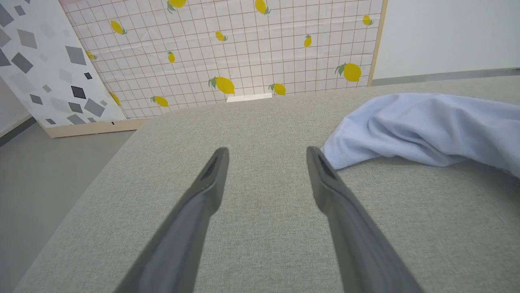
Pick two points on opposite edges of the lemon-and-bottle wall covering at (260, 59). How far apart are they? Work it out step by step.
Real span ≈ 124.8 cm
Endpoints: (90, 59), (372, 59)
Span in the image = 372 - 90 = 282 px
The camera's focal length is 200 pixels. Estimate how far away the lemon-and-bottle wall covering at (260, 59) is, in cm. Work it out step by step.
Distance from the camera = focal length * real span / span in the image = 200 * 124.8 / 282 = 88.5 cm
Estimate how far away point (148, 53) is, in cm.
84.2
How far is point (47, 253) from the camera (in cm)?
22.4
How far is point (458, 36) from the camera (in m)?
0.95
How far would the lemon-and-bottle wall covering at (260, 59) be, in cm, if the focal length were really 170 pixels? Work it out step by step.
Distance from the camera = focal length * real span / span in the image = 170 * 124.8 / 282 = 75.2 cm
